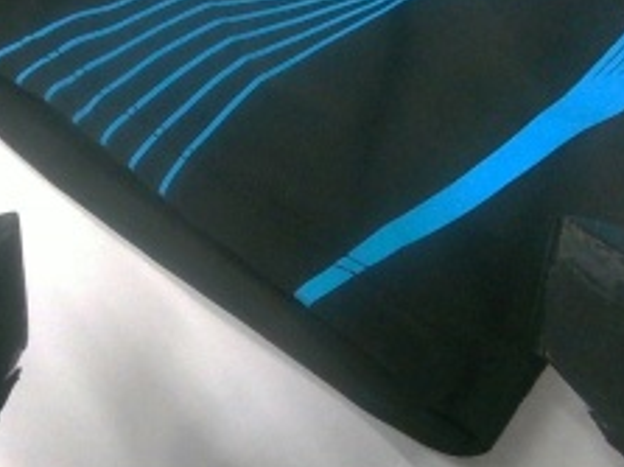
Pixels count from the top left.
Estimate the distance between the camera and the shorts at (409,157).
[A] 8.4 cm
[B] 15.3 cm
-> B
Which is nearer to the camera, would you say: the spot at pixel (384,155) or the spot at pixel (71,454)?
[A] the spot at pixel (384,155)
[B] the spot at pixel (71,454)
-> B
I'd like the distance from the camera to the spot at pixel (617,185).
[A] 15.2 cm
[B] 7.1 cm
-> A
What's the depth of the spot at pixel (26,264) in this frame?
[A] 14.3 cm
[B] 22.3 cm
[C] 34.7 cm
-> A
